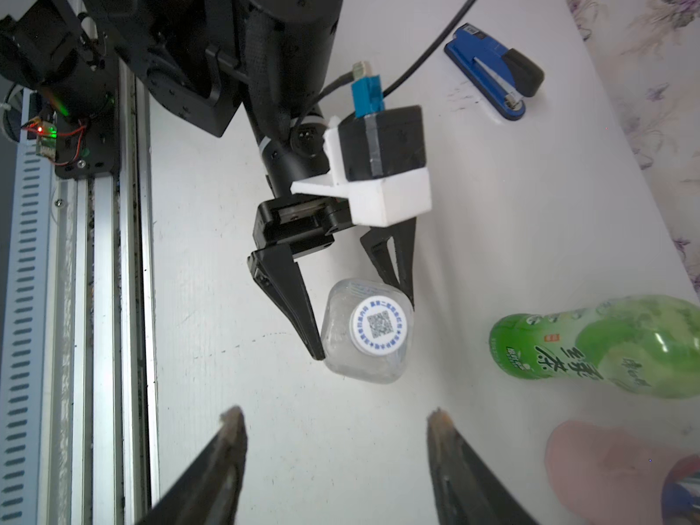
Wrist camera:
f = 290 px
To put a marker next to the green bottle located at [646, 343] on the side nearest the white cap located at [378, 318], should it go on the right or left of the green bottle located at [646, 343] in the photo?

left

If the image centre were the origin and the x-axis pointed left, would the green bottle located at [646, 343]'s x value be positive or negative?

negative

